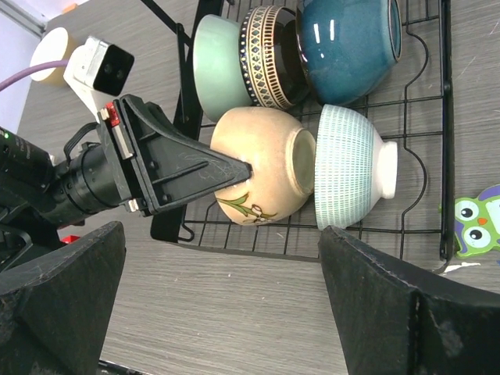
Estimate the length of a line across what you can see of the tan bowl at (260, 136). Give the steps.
Real size: about 10.3 cm
Opposite edges: (263, 107), (263, 223)
Apparent size = 223 - 107 = 116 px
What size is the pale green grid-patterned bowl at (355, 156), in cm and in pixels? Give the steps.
Real size: about 8.7 cm
Opposite edges: (356, 112), (356, 222)
Apparent size = 222 - 112 = 110 px
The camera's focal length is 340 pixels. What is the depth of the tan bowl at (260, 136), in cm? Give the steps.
Depth = focal length * real size / apparent size = 340 * 10.3 / 116 = 30.2 cm
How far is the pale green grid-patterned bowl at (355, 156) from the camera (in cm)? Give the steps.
Depth = focal length * real size / apparent size = 340 * 8.7 / 110 = 26.9 cm
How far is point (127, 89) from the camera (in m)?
0.59
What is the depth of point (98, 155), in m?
0.29
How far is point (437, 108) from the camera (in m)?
0.33
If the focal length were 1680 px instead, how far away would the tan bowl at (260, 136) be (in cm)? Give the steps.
Depth = focal length * real size / apparent size = 1680 * 10.3 / 116 = 149.2 cm
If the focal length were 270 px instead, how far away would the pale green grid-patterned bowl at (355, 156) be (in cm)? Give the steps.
Depth = focal length * real size / apparent size = 270 * 8.7 / 110 = 21.4 cm
